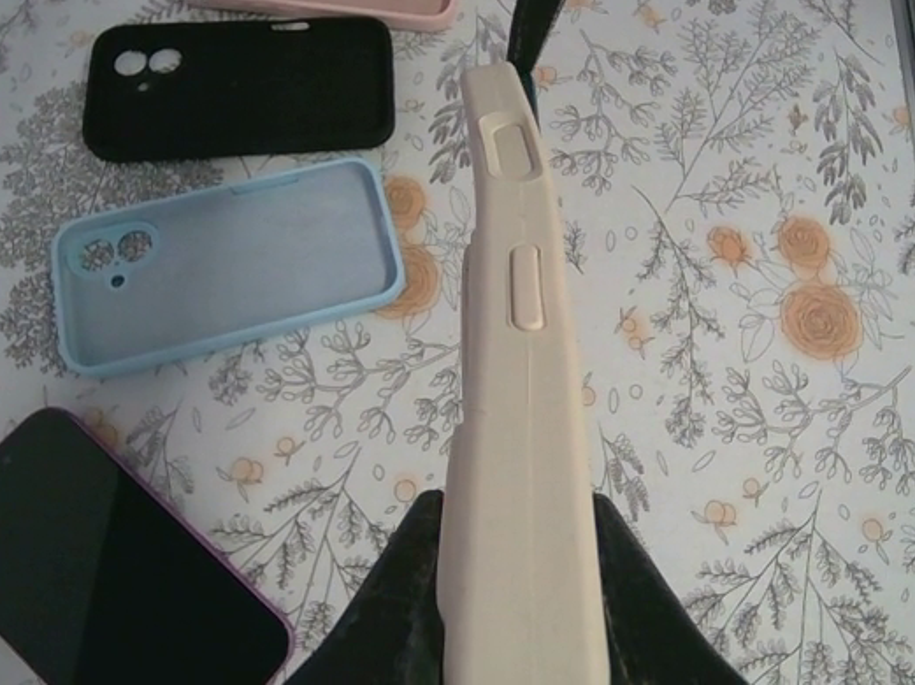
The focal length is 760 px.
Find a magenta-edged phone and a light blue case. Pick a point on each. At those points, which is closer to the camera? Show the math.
Magenta-edged phone: pixel (100, 587), depth ≈ 29.3 cm
Light blue case: pixel (204, 271), depth ≈ 35.3 cm
Depths: 29.3 < 35.3
Closer to the camera: magenta-edged phone
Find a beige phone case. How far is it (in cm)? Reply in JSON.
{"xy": [520, 561], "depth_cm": 6.4}
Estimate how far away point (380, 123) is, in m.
0.39
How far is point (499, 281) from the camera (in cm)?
9.4
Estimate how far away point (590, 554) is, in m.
0.06
